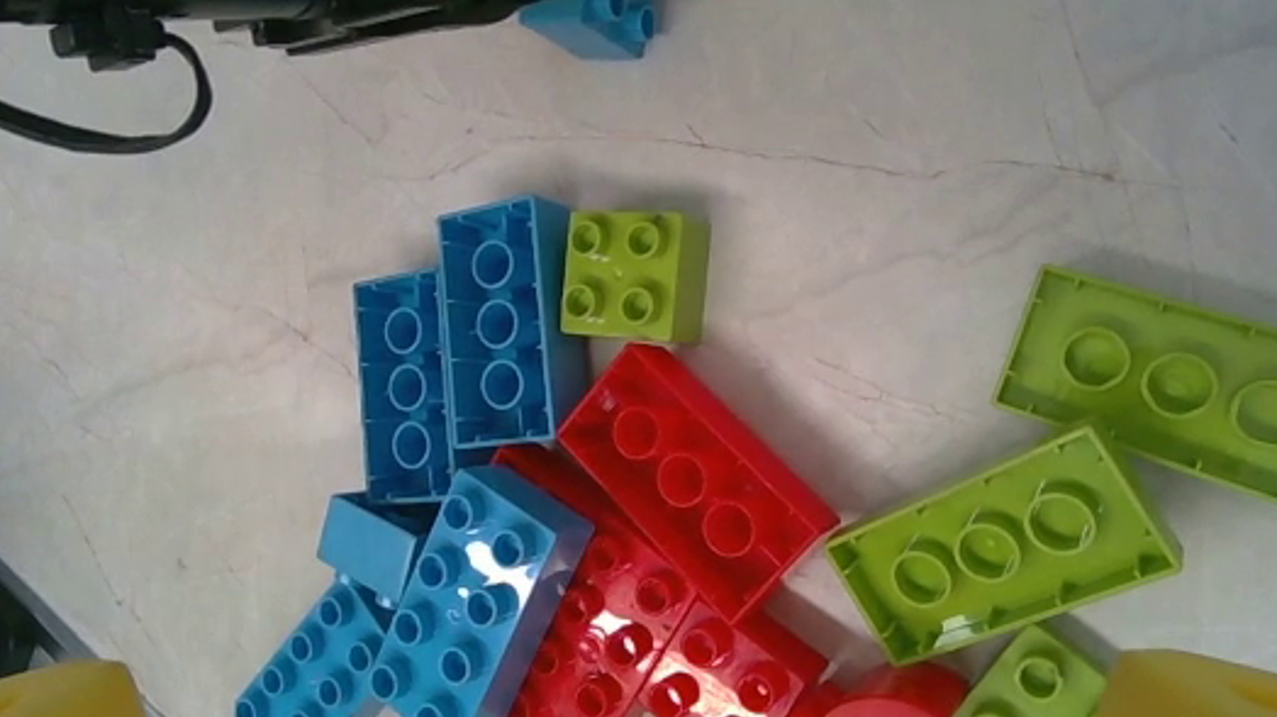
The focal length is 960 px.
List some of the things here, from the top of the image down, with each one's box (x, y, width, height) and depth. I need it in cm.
1. blue toy brick: [439, 195, 151, 256]; 25.6 cm
2. green toy brick: [561, 212, 148, 132]; 23.9 cm
3. blue toy brick: [353, 268, 105, 234]; 26.9 cm
4. red toy brick: [561, 344, 277, 278]; 23.0 cm
5. green toy brick: [829, 427, 353, 236]; 19.3 cm
6. blue toy brick: [317, 493, 119, 107]; 25.6 cm

